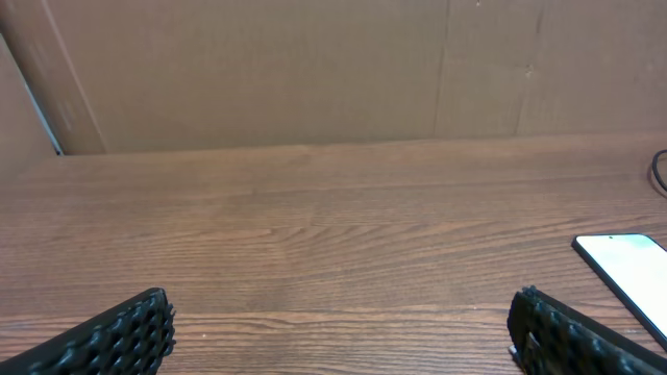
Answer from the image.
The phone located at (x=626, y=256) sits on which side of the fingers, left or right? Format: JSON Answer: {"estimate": "right"}
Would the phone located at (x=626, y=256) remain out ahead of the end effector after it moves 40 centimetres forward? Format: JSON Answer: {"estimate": false}
